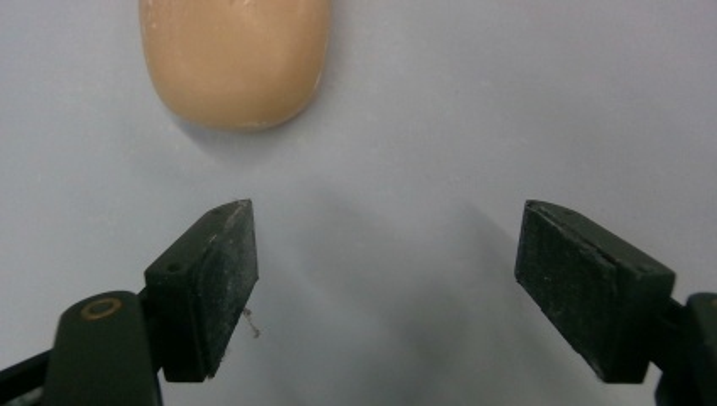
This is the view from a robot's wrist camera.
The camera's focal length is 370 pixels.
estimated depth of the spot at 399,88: 12.1 centimeters
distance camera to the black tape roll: not in frame
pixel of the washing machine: can't see any washing machine
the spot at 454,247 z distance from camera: 11.4 centimeters
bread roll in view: true
